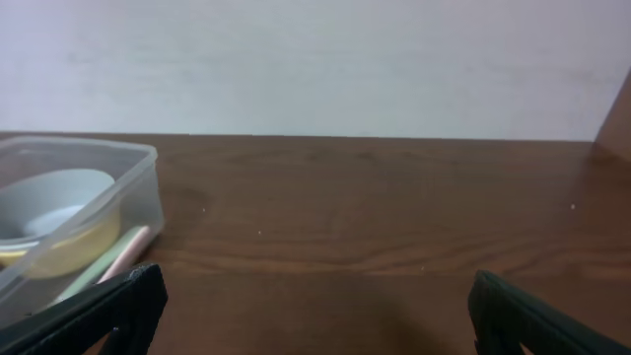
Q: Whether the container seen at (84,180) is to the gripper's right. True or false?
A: false
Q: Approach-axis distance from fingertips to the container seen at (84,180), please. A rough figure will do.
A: Approx. 23 centimeters.
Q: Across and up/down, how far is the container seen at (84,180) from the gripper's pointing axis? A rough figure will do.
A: Left 25 centimeters and down 7 centimeters.
